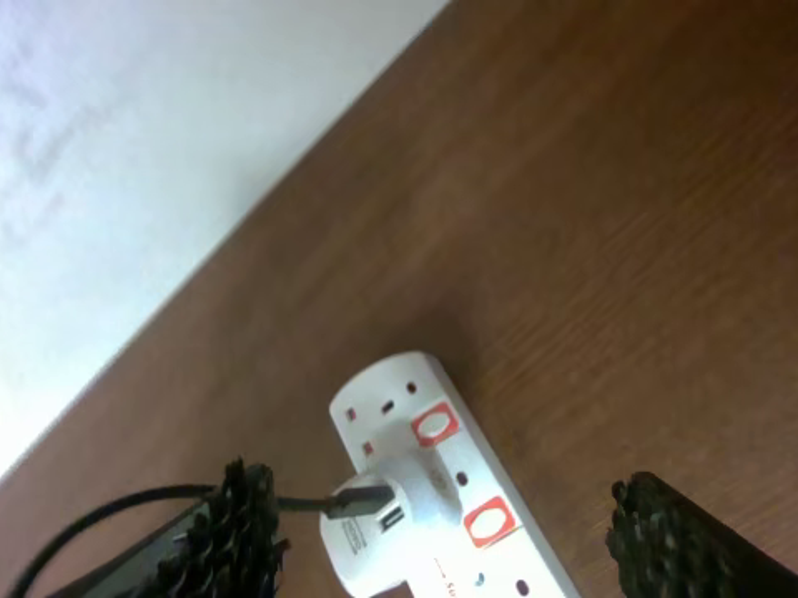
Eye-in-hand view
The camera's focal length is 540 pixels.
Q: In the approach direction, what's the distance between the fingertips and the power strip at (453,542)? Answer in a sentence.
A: Only counting the approach direction, the power strip at (453,542) is forward of the fingertip plane by 111 mm.
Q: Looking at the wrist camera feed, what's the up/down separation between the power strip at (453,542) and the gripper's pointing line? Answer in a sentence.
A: To bring the jaws onto the power strip at (453,542) vertically in the wrist view, the gripper should travel 139 mm down.
